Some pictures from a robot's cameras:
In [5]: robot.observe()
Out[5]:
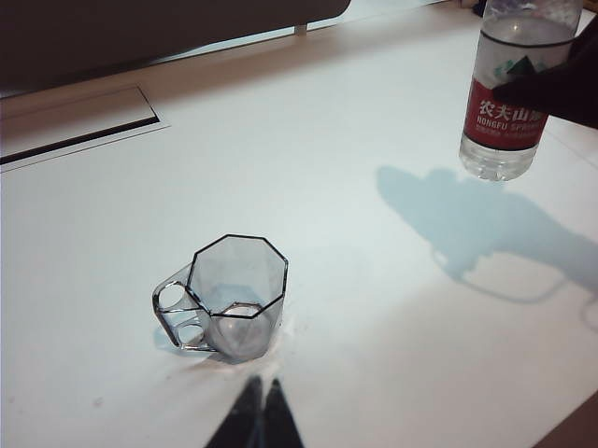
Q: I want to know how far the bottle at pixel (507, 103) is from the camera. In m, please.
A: 0.324
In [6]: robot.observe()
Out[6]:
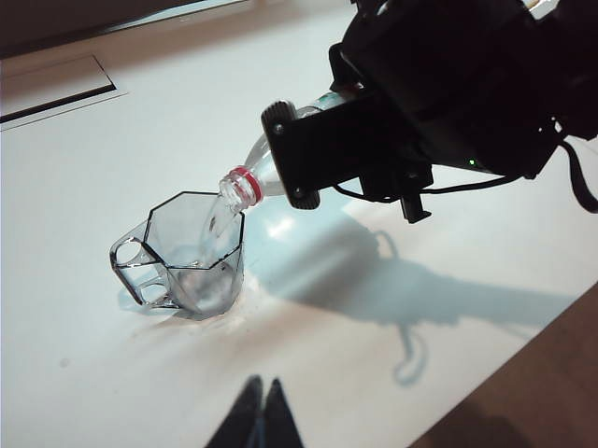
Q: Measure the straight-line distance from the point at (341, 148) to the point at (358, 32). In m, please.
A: 0.089
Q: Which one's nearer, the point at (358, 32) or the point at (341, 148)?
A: point at (358, 32)
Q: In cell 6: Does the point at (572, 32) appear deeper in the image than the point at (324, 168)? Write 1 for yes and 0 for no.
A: 0
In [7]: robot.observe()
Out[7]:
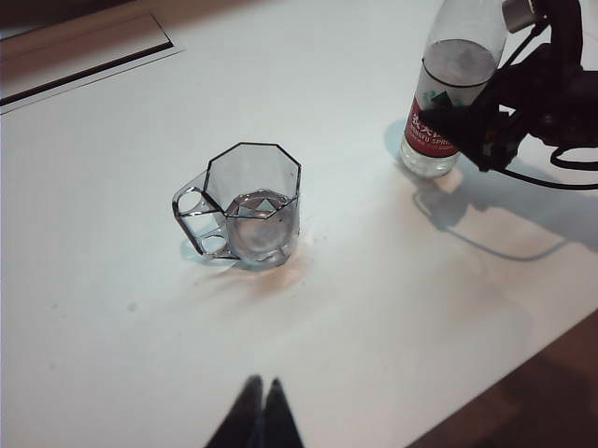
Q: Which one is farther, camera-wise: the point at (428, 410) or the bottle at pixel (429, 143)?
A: bottle at pixel (429, 143)
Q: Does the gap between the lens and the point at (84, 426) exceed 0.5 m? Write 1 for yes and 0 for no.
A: 0
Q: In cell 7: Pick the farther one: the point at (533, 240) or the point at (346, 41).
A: point at (346, 41)
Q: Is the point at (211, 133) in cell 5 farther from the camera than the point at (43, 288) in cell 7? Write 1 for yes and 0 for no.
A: 1
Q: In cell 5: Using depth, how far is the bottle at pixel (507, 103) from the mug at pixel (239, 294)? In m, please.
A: 0.290
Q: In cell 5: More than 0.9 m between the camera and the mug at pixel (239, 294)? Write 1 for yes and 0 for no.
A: 0
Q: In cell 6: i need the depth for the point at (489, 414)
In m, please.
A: 0.377
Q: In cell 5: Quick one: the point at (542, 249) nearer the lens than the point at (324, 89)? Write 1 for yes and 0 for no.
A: 1
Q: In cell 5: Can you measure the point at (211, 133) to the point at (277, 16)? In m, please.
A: 0.276
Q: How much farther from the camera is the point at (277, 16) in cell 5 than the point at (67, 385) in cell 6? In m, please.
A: 0.365
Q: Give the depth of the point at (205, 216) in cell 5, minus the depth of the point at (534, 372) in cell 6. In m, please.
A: 0.100
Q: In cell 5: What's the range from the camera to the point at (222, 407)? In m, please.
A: 0.371
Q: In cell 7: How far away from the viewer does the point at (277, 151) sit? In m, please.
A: 0.361
